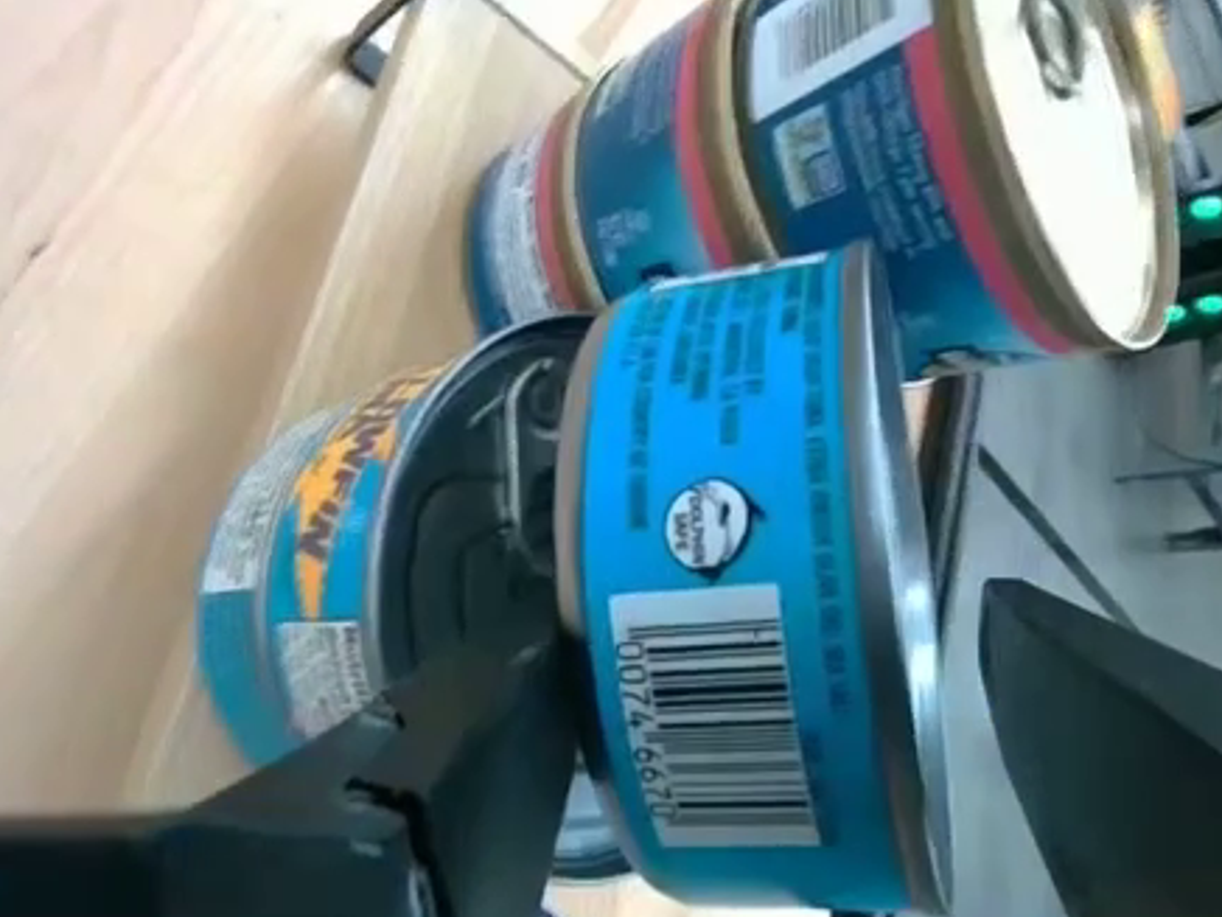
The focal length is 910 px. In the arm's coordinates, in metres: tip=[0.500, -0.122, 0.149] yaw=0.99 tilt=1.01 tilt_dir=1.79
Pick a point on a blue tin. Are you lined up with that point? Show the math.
Blue tin: pixel (744, 579)
Spot straight below the gripper: (244, 686)
Gap right in the image ≈ -0.020 m (as if seen from straight overhead; perspective puts the point's pixel right of the landing spot)
Gap up in the image ≈ 0.003 m
Image right, in the arm's axes = (cos(yaw), sin(yaw)) = (cos(0.99), sin(0.99)) = (0.549, 0.836)
Image up, in the arm's axes = (-sin(yaw), cos(yaw)) = (-0.836, 0.549)
Move = gap right · image right + gap up · image up = -0.020 · (0.549, 0.836) + 0.003 · (-0.836, 0.549) = (-0.013, -0.015) m
Goal = tip + move = (0.500, -0.122) + (-0.013, -0.015) = (0.487, -0.137) m
Distance to move = √((-0.013)² + (-0.015)²) = 0.01985 m
Lined up (within 0.02 m)? 0.01985 < 0.02, so yes
